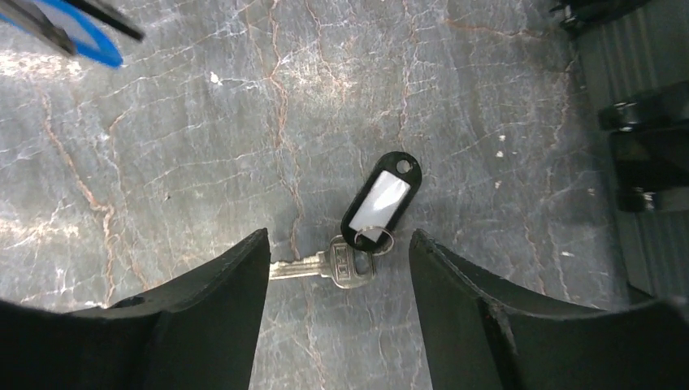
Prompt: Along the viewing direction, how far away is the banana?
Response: I can't see the banana here.

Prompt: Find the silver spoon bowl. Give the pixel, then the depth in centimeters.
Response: I can't spot any silver spoon bowl.

Prompt: what is distance between the point at column 402, row 50 and the point at column 568, row 183
Response: Best guess: 9.4 centimetres.

Prompt: Please tell me the depth of the point at column 85, row 259 as seen from the camera.
Response: 16.7 centimetres, roughly.

Prompt: In this picture, how far from the camera is the small silver key?
Response: Estimated at 16.3 centimetres.

